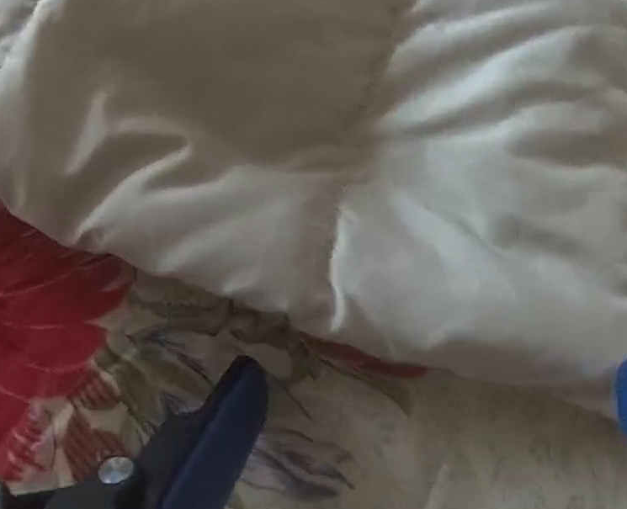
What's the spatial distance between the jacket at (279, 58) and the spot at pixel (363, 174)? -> 0.037 metres
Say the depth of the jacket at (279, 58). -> 0.124 metres
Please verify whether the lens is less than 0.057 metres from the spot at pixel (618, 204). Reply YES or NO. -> NO
